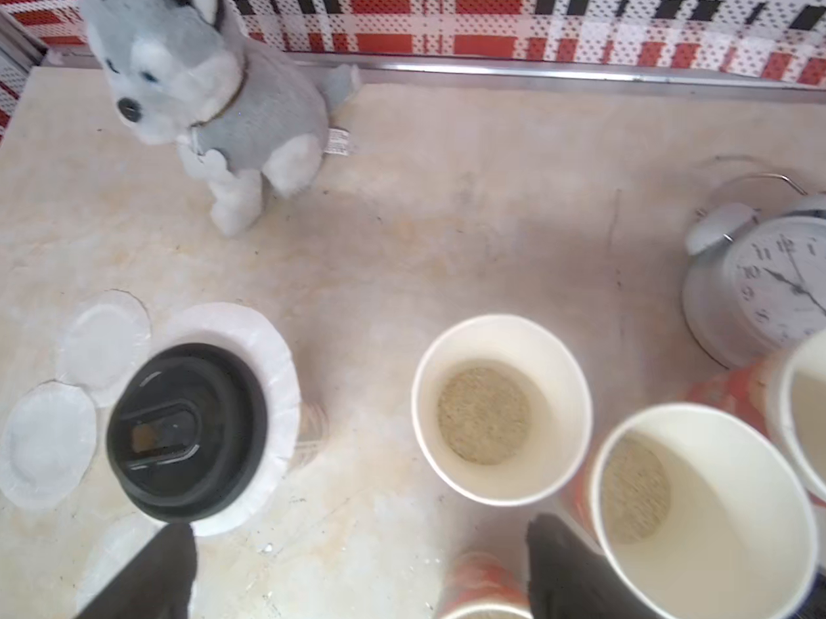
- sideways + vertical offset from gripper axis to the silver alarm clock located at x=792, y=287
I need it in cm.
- right 31.4 centimetres and down 4.3 centimetres
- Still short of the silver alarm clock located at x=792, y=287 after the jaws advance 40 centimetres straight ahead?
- no
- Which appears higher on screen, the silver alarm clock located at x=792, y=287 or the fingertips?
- the silver alarm clock located at x=792, y=287
